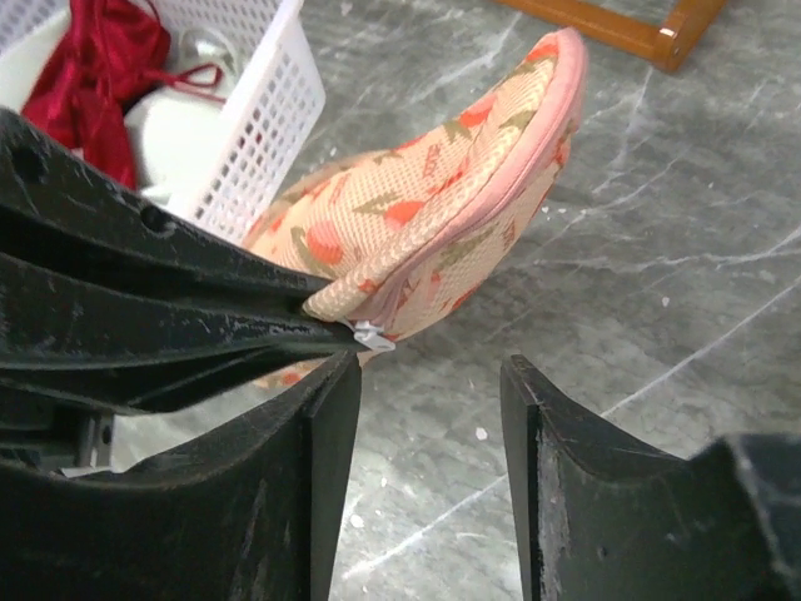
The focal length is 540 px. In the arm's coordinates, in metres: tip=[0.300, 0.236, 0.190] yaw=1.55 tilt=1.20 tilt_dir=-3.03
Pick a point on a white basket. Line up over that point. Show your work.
White basket: pixel (273, 107)
Spot straight below the gripper: (540, 422)
Gap right in the image: about -0.156 m
Gap up in the image: about 0.201 m
Image right, in the arm's axes = (cos(yaw), sin(yaw)) = (cos(1.55), sin(1.55)) = (0.021, 1.000)
Image up, in the arm's axes = (-sin(yaw), cos(yaw)) = (-1.000, 0.021)
Move = gap right * image right + gap up * image up = -0.156 * (0.021, 1.000) + 0.201 * (-1.000, 0.021) = (-0.204, -0.152) m
Target = tip + move = (0.300, 0.236) + (-0.204, -0.152) = (0.096, 0.084) m
Distance to move = sqrt((-0.204)^2 + (-0.152)^2) = 0.254 m
Lined up already (within 0.02 m)? 0.254 >= 0.02, so no
